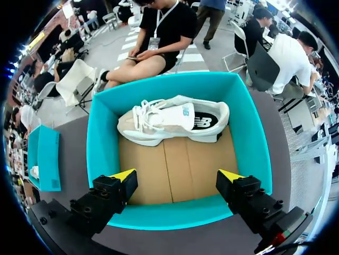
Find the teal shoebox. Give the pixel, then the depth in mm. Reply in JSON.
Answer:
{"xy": [101, 144], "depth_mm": 223}

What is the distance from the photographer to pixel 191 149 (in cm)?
31.0

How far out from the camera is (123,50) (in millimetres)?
1691

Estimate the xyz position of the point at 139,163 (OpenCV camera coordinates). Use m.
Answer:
(-0.106, 0.094, 0.299)

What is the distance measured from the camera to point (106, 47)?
6.007 feet

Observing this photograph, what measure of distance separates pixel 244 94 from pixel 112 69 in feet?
6.826

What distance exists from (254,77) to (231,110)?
2.931 ft

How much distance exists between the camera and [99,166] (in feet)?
0.646

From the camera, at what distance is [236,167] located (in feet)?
0.959

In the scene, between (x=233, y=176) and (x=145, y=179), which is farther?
(x=145, y=179)

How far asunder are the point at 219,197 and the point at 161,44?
39.34 inches

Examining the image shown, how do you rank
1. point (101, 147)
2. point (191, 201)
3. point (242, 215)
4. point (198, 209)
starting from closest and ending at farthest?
1. point (242, 215)
2. point (198, 209)
3. point (101, 147)
4. point (191, 201)

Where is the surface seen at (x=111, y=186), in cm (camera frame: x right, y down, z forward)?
(-4.8, 4.0, 6.3)

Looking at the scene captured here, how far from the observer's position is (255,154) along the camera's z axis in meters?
0.208

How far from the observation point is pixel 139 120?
0.241 meters

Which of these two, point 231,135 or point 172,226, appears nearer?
point 172,226

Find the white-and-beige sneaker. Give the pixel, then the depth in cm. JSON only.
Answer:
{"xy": [175, 124], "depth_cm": 20.9}

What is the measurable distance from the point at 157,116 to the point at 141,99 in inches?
3.37

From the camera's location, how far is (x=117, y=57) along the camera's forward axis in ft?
5.322
